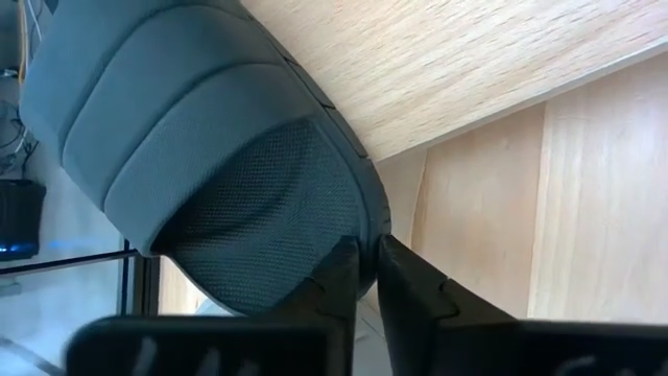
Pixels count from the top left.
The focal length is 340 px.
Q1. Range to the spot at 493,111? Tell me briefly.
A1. Around 4.4 inches.

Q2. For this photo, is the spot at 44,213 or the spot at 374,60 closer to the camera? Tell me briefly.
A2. Closer: the spot at 374,60

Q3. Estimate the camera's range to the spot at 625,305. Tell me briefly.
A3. It's 5.0 inches away.

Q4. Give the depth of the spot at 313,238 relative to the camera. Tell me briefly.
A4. Roughly 5.1 inches from the viewpoint.

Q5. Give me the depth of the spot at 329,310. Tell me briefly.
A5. I'd say 2.4 inches.

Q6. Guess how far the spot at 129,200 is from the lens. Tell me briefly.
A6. That's 5.4 inches.

